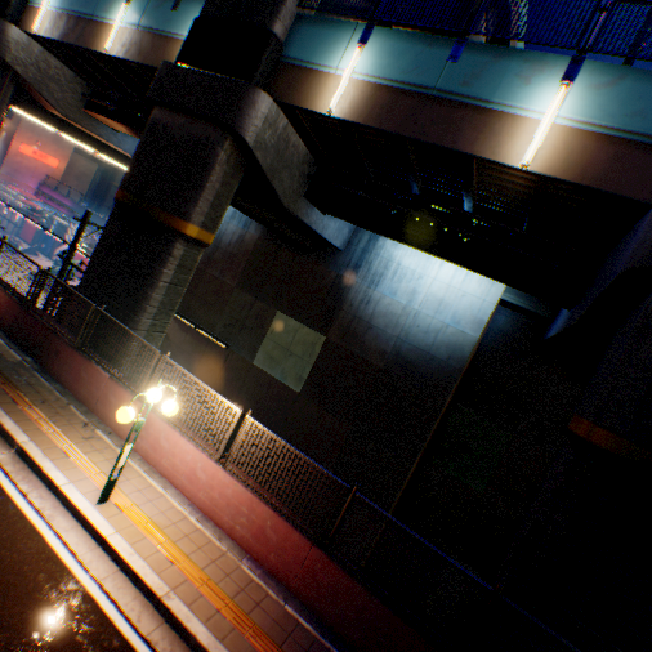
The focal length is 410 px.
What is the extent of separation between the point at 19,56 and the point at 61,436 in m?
17.9

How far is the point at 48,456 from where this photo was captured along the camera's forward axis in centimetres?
775

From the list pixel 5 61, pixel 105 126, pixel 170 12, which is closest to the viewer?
pixel 170 12

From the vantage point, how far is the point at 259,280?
21.4 metres

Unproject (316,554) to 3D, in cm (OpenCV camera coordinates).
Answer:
(-19, 400, 747)

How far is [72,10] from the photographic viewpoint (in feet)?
50.4

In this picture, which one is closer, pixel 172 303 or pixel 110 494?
pixel 110 494

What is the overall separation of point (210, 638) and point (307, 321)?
14943 millimetres

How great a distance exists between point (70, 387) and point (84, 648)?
6.42 m

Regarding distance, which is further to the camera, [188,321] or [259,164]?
[188,321]

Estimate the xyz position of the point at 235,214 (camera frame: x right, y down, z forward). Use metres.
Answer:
(-5.07, -6.23, 22.37)

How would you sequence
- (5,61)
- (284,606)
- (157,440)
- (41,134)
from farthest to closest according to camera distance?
(41,134) → (5,61) → (157,440) → (284,606)

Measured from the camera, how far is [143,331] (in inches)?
476

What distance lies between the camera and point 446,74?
31.7 feet

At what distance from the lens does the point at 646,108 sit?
322 inches

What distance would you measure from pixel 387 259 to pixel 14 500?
1576cm

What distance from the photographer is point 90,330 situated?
10.0 meters

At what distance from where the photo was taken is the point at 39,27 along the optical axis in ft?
52.7

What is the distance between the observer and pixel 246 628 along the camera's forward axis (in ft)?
21.3

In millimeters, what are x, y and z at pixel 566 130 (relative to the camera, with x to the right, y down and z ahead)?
(5032, -4126, 8681)

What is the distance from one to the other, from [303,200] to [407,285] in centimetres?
642

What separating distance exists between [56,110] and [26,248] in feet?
113

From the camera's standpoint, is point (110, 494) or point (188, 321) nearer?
point (110, 494)
